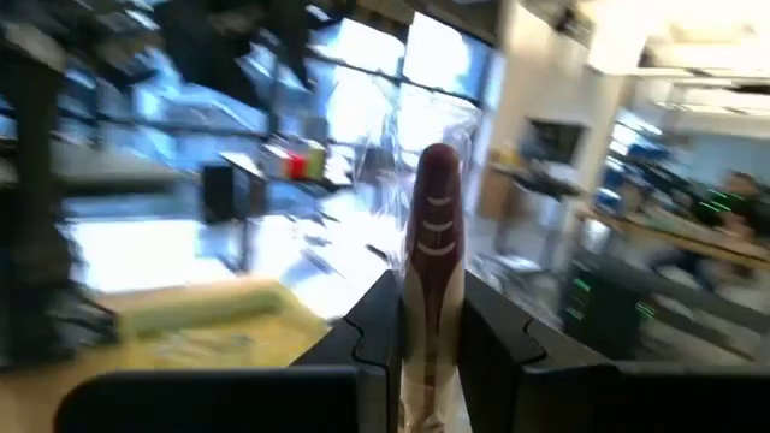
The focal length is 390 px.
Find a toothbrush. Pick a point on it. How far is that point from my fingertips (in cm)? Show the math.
Where the fingertips would meet: pixel (430, 282), depth: about 10.9 cm
Toothbrush: pixel (434, 276), depth: about 7.9 cm
Forward = object depth - fingertip depth = 7.9 - 10.9 = -3.0 cm
Right of the fingertips: about -0.2 cm
Down from the fingertips: about -0.6 cm
Total distance = sqrt(forward^2 + right^2 + down^2) = sqrt((-3.0)^2 + (-0.2)^2 + (-0.6)^2) = 3.1 cm
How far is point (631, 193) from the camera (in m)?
2.902
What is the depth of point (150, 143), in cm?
319.2
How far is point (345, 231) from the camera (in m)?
3.983
